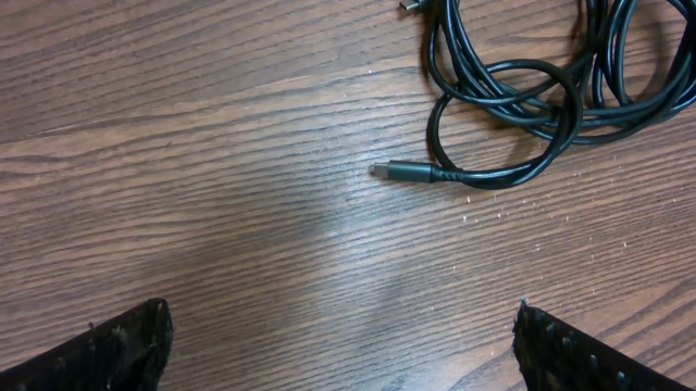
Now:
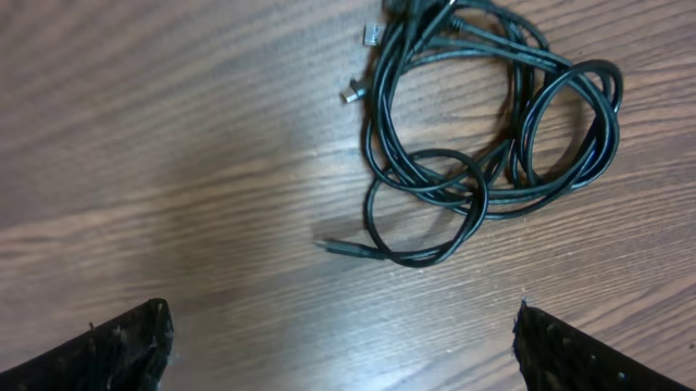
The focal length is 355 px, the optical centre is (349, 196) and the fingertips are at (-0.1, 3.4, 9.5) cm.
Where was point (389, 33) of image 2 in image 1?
out of view
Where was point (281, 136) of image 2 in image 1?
[333, 50]
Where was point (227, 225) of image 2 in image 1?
[268, 149]
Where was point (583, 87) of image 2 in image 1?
out of view
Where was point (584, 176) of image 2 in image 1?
[684, 96]
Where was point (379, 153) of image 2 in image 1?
[443, 72]
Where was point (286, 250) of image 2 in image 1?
[337, 181]
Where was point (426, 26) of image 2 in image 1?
out of view
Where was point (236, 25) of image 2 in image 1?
out of view
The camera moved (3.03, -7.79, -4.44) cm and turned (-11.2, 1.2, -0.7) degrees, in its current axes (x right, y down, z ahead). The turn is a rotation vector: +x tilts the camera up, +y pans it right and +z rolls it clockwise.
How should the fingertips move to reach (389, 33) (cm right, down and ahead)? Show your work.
In image 1: out of view, so can't triangulate
Depth by eye ~ 20.3 cm
Right of the camera = (x - centre x) * depth / focal length = (389 - 349) * 20.3 / 355 = 2.3 cm
Down from the camera = (y - centre y) * depth / focal length = (33 - 196) * 20.3 / 355 = -9.3 cm
Offset = (right, down, depth) - fingertips = (2.3, -9.3, 20.3) - (-0.1, 3.4, 9.5) = (2.4, -12.7, 10.8) cm
Would the fingertips close on that exact spot? no
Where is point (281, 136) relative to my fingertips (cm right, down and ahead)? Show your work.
In image 1: (333, 50)
Lens distortion: small
Corrected for the turn = (333, 50) rotated by (11.2, -1.2, 0.7) degrees = (326, -40)
Disparity in y = -40 - 136 = -176 px
Pixels from centre = -40 - 196 = -236 px
Depth = (focal length * move down - pixels from centre * move ahead) / disparity = (355 * (-7.79) - (-236) * (-4.44)) / (-176) = (-2765.45 - 1047.84) / (-176) = -3813.29 / (-176) = 21.7 cm
Right of the camera = (x - centre x) * depth / focal length = (281 - 349) * 21.7 / 355 = -4.2 cm
Down from the camera = (y - centre y) * depth / focal length = (136 - 196) * 21.7 / 355 = -3.7 cm
Offset = (right, down, depth) - fingertips = (-4.2, -3.7, 21.7) - (-0.1, 3.4, 9.5) = (-4.1, -7.1, 12.2) cm
Would the fingertips close on that exact spot? no
